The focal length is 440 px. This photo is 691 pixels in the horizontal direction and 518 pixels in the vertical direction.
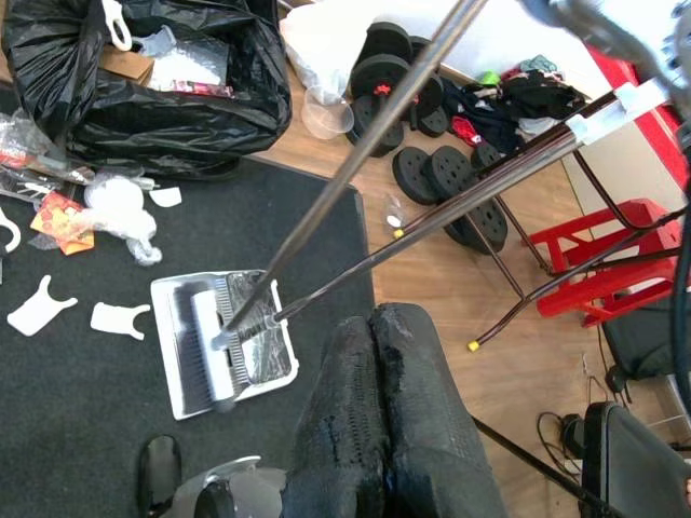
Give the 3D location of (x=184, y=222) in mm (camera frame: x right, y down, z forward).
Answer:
(-333, -64, 860)

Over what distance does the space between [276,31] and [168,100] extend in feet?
0.94

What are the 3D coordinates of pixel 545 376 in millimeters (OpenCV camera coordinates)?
(640, 400, 1435)

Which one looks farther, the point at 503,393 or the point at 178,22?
the point at 503,393

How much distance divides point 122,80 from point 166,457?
616 mm

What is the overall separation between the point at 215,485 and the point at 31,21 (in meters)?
0.67

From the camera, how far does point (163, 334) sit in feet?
2.51

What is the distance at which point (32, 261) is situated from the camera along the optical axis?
691 millimetres

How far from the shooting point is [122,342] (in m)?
0.73

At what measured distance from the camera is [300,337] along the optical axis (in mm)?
929

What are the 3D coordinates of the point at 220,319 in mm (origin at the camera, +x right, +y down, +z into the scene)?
(-246, 121, 813)

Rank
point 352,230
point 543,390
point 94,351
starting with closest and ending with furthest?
point 94,351, point 352,230, point 543,390

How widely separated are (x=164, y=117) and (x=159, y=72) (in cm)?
12.1

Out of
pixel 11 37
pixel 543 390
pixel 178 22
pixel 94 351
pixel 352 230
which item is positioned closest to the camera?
pixel 11 37

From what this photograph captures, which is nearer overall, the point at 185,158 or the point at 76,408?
the point at 76,408

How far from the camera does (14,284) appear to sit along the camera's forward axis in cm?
66.9

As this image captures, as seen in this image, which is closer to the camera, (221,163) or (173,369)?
(173,369)

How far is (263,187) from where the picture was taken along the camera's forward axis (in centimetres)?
101.0

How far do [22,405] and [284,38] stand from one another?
39.83 inches

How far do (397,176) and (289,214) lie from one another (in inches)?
16.85

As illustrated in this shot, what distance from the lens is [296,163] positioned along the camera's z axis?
1107 mm

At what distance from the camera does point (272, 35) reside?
0.87 m

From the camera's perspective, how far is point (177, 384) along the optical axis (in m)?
0.75
